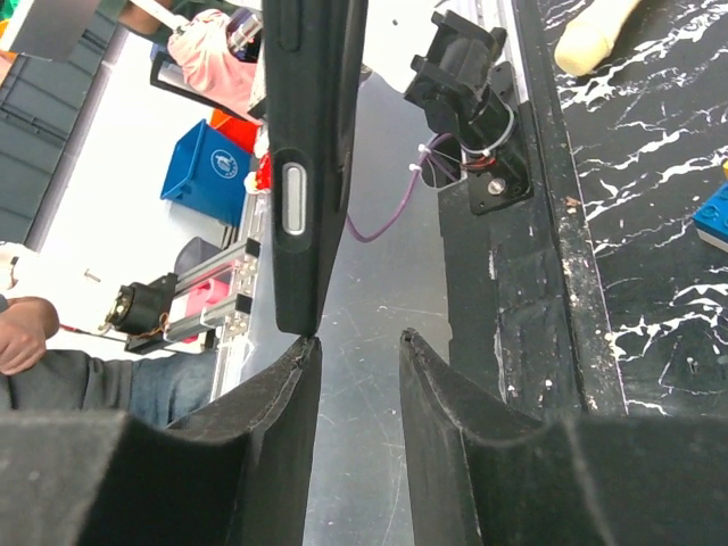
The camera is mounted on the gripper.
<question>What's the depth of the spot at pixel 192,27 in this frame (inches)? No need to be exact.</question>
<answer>Roughly 48 inches.</answer>
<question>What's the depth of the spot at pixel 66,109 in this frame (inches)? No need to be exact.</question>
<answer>Roughly 81 inches.</answer>
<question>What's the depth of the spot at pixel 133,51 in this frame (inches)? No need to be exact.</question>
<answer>Roughly 96 inches.</answer>
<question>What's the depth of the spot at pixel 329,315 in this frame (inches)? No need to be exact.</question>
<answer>Roughly 24 inches.</answer>
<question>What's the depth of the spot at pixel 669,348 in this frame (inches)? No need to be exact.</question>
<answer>Roughly 13 inches.</answer>
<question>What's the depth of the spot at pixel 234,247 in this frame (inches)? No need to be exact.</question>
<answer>Roughly 32 inches.</answer>
